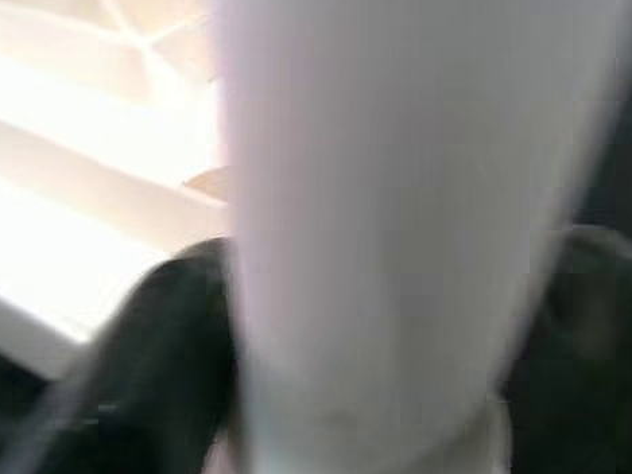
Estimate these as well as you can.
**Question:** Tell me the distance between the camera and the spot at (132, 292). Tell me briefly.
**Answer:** Somewhere near 7.2 cm.

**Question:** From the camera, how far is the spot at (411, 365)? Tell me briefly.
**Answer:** Approximately 6.2 cm.

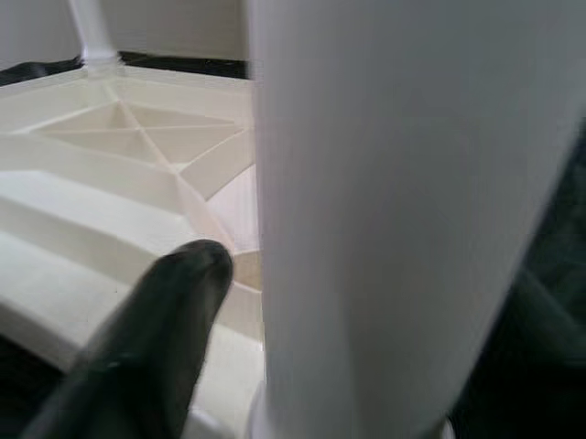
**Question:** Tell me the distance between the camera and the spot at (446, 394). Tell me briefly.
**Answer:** Somewhere near 6.3 cm.

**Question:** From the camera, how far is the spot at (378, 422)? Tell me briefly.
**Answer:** Approximately 6.4 cm.

